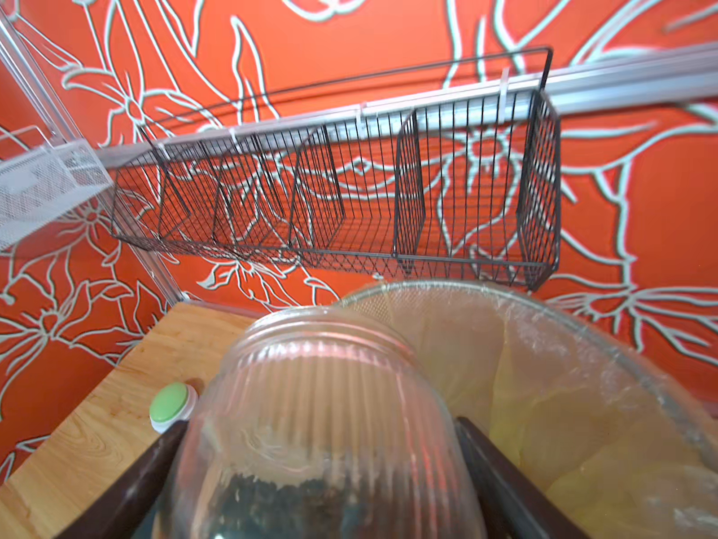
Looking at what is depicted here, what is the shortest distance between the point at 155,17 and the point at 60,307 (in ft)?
1.925

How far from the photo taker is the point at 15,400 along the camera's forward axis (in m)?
0.525

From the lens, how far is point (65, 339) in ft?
1.956

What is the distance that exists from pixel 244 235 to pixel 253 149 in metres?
0.207

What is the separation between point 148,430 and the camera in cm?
52.5

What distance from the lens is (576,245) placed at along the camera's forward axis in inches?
15.76

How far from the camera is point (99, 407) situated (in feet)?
1.895

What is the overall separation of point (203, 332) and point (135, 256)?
27.3 cm

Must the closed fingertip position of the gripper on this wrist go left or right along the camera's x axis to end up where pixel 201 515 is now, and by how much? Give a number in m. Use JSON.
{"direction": "left", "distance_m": 0.024}

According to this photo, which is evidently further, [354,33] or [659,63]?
[354,33]

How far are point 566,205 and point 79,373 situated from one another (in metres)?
0.966

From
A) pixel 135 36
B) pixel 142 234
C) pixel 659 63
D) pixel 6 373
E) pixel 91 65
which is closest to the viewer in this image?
pixel 659 63

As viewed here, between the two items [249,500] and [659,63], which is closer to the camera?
[249,500]

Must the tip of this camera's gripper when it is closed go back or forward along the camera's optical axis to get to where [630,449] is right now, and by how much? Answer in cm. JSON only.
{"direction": "forward", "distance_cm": 9.6}

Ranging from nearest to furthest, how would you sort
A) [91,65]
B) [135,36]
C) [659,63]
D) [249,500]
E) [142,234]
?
[249,500], [659,63], [135,36], [91,65], [142,234]

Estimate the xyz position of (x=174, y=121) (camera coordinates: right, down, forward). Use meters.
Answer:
(-0.313, -0.233, 0.469)

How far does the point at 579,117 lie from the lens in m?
0.320

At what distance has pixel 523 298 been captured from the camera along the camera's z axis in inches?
10.22

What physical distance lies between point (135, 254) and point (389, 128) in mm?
739

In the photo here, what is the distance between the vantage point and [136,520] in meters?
0.063

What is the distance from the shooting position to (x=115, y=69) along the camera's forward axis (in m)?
0.444

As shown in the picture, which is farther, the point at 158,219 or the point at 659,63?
the point at 158,219

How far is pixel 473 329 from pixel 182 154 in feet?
1.628

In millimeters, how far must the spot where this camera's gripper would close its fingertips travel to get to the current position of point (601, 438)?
205

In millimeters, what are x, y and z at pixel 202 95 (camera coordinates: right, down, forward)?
(-238, -245, 423)

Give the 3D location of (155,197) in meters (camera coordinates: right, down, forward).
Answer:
(-0.455, -0.149, 0.613)

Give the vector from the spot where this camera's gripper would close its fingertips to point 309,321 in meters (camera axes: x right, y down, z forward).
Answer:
(-0.005, -0.033, 0.002)
